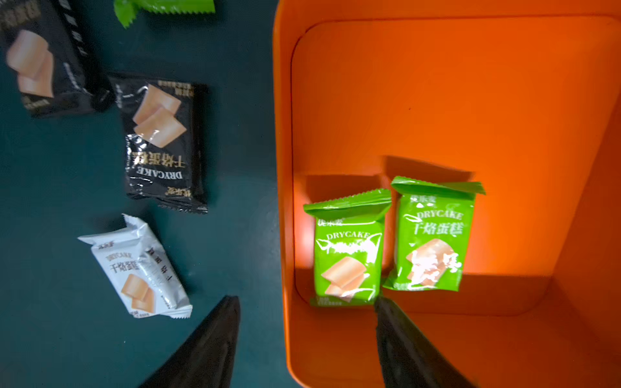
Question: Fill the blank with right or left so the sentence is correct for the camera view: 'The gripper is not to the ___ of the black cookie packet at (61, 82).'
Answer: left

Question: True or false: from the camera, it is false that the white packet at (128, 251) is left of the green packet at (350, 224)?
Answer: false

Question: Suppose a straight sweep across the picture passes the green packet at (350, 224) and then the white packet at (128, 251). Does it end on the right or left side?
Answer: left

